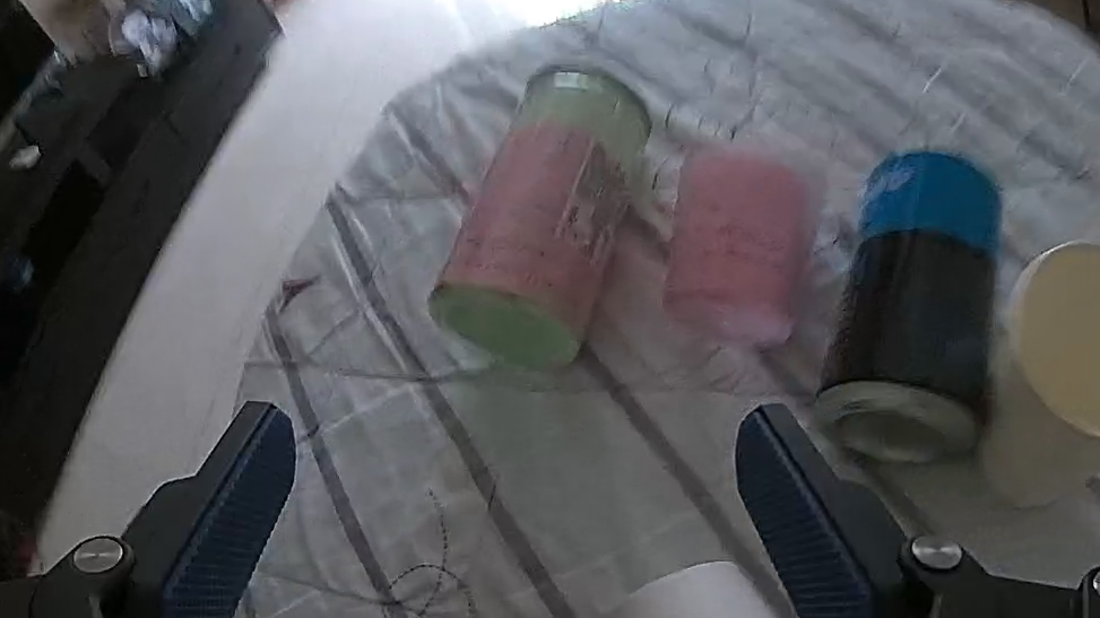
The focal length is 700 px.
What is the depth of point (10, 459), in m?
1.11
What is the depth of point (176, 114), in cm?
159.5
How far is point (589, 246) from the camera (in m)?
0.28
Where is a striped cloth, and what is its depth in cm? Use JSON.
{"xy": [526, 546], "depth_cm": 25.4}
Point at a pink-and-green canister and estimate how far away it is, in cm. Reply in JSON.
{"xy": [543, 241], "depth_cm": 27.1}
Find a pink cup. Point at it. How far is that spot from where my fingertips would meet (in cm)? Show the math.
Where the fingertips would meet: pixel (517, 427), depth ≈ 12.9 cm
Pink cup: pixel (735, 246), depth ≈ 25.1 cm
Forward = object depth - fingertip depth = 25.1 - 12.9 = 12.2 cm
Right of the fingertips ≈ 8.2 cm
Down from the fingertips ≈ -3.2 cm
Total distance = sqrt(forward^2 + right^2 + down^2) = sqrt(12.2^2 + 8.2^2 + (-3.2)^2) = 15.0 cm
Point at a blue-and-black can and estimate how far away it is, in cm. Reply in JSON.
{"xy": [916, 303], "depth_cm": 20.7}
